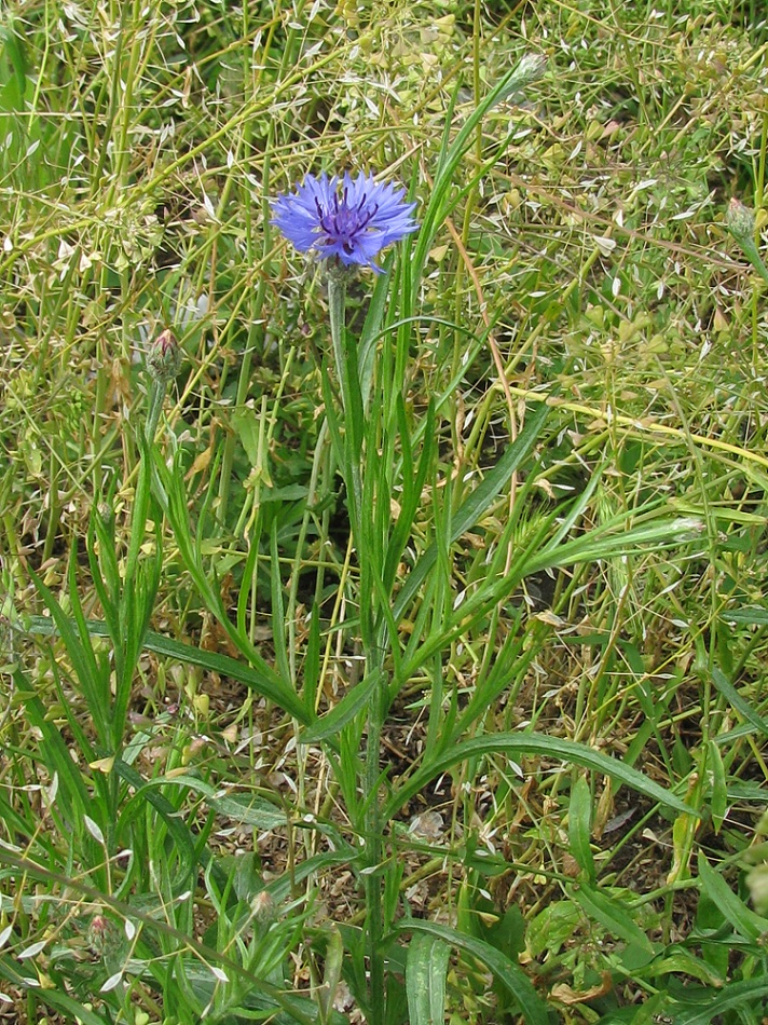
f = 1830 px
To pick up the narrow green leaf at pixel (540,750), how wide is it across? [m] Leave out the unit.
0.006
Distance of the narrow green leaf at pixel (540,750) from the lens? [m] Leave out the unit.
0.512
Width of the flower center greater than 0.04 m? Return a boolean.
false
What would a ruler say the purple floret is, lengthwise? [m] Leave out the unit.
0.041
